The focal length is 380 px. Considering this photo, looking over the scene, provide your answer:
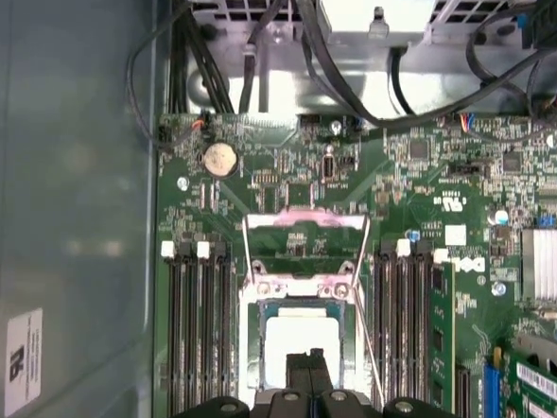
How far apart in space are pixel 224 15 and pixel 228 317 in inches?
7.42

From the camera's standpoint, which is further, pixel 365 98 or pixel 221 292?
pixel 365 98

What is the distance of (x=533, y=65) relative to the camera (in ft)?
0.747

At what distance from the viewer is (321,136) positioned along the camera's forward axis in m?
0.234

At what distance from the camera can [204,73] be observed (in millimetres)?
246

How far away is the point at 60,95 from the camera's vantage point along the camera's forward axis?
5.52 inches

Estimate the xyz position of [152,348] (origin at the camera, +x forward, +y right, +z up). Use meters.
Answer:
(0.230, -0.077, -0.086)

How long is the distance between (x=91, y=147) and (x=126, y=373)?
0.119 meters

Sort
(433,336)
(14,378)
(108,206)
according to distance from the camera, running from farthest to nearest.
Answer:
(433,336) > (108,206) > (14,378)

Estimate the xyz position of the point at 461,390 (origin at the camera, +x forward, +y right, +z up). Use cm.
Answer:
(21.3, 10.6, -10.6)

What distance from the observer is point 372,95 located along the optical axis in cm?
24.8

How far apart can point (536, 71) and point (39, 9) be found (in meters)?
0.254

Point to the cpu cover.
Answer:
(306,217)

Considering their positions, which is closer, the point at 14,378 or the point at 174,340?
the point at 14,378

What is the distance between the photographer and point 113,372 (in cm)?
18.3

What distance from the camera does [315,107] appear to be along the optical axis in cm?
24.9

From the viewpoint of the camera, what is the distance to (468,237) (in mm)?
228

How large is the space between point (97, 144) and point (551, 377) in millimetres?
235
